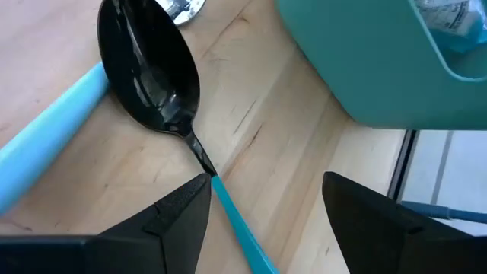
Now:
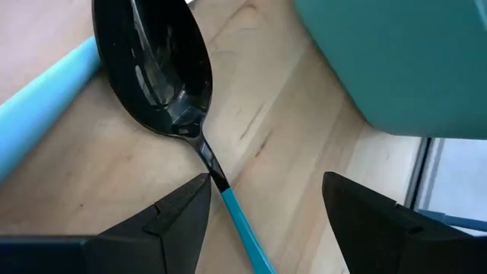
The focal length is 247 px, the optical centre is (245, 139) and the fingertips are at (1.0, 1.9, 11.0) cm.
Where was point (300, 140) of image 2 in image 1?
[288, 133]
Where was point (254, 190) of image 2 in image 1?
[245, 178]
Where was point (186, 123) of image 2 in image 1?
[176, 121]
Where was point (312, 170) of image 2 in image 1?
[298, 161]
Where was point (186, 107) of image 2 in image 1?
[177, 108]
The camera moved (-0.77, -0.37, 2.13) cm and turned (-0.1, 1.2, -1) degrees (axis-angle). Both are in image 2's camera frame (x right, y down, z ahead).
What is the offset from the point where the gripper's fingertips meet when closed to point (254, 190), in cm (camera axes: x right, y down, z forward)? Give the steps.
In image 1: (245, 178)
Lens distortion: small
Without the rotation = (245, 178) rotated by (0.1, -1.2, 1) degrees = (239, 178)
Disparity in x = 239 - 254 = -15 px
Pixels from centre = 239 - 245 = -6 px
Depth = (focal length * move right - pixels from centre * move ahead) / disparity = (247 * (-0.77) - (-6) * 2.13) / (-15) = (-190.19 - (-12.78)) / (-15) = -177.41 / (-15) = 11.8 cm
Right of the camera = (x - centre x) * depth / focal length = (254 - 245) * 11.8 / 247 = 0.4 cm
Down from the camera = (y - centre y) * depth / focal length = (190 - 139) * 11.8 / 247 = 2.4 cm
From the fingertips = (right, down, depth) - fingertips = (0.4, 2.4, 11.8) - (1.0, 1.9, 11.0) = (-0.6, 0.5, 0.8) cm
Would closing now pinch that exact spot? maybe
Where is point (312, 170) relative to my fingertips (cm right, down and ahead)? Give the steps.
In image 1: (298, 161)
Lens distortion: small
Without the rotation = (298, 161) rotated by (0.1, -1.2, 1) degrees = (292, 161)
Disparity in x = 292 - 312 = -20 px
Pixels from centre = 292 - 245 = 47 px
Depth = (focal length * move right - pixels from centre * move ahead) / disparity = (247 * (-0.77) - 47 * 2.13) / (-20) = (-190.19 - 100.11) / (-20) = -290.3 / (-20) = 14.5 cm
Right of the camera = (x - centre x) * depth / focal length = (312 - 245) * 14.5 / 247 = 3.9 cm
Down from the camera = (y - centre y) * depth / focal length = (170 - 139) * 14.5 / 247 = 1.8 cm
From the fingertips = (right, down, depth) - fingertips = (3.9, 1.8, 14.5) - (1.0, 1.9, 11.0) = (2.9, -0.1, 3.5) cm
Would closing now pinch that exact spot? no
